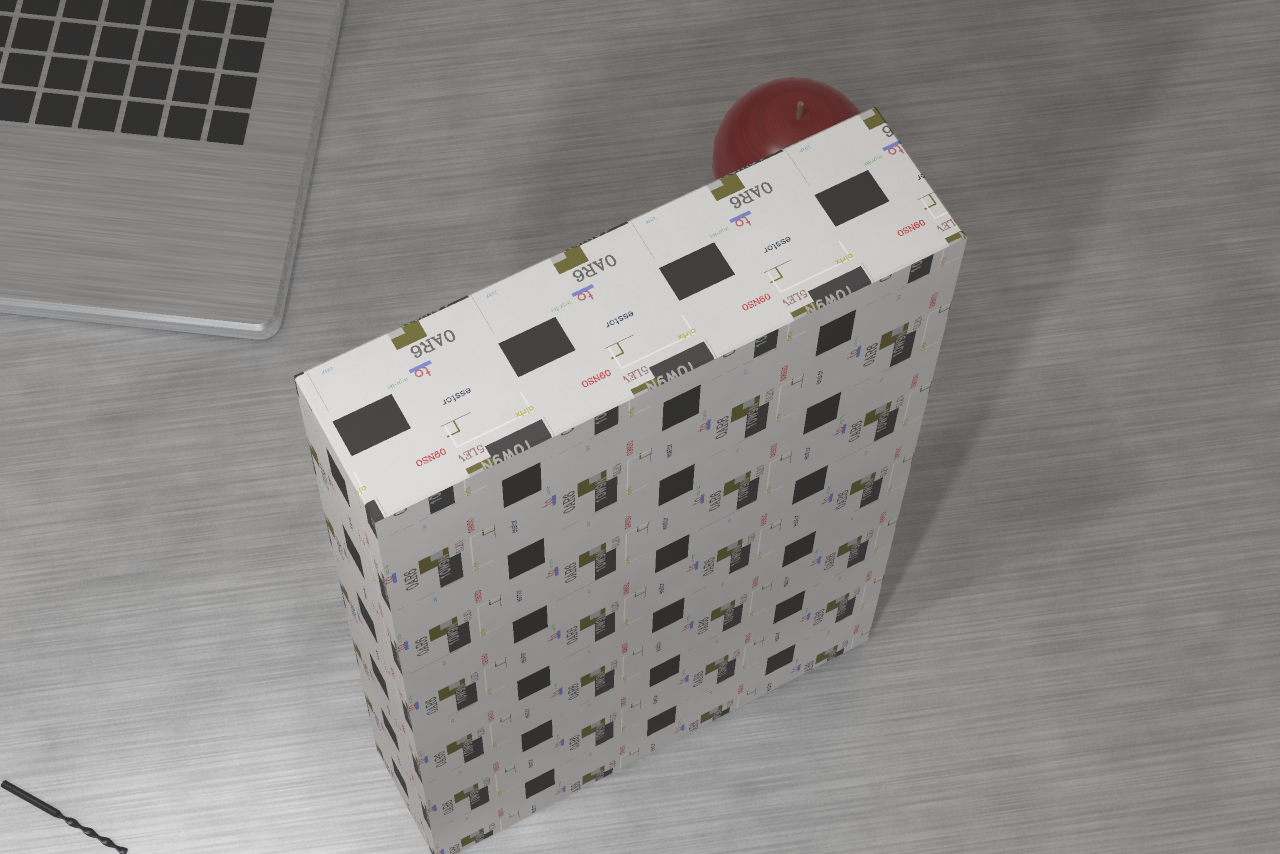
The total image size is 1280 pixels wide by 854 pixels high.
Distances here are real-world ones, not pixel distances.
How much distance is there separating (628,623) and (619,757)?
133mm

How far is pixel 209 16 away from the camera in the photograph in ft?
3.816

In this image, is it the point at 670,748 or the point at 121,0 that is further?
the point at 121,0

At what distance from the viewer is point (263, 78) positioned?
1.150 metres

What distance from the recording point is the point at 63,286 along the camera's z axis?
3.612ft

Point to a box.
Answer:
(633, 476)

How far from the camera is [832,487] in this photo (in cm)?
88.0

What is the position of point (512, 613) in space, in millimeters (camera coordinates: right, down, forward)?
(-41, 59, 828)

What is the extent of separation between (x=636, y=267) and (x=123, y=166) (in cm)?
43.8

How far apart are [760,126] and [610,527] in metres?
0.321

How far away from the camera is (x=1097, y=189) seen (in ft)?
3.755

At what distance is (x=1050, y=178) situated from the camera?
1.147 m

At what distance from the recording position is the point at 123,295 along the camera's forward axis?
1100 millimetres

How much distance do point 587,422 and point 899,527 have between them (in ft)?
1.171

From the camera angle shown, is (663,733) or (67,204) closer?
(663,733)

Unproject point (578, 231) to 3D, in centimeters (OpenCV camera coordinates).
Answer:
(-2.7, -8.5, 113.1)

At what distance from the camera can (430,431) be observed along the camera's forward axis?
73.2 centimetres

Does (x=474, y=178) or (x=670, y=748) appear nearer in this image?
(x=670, y=748)
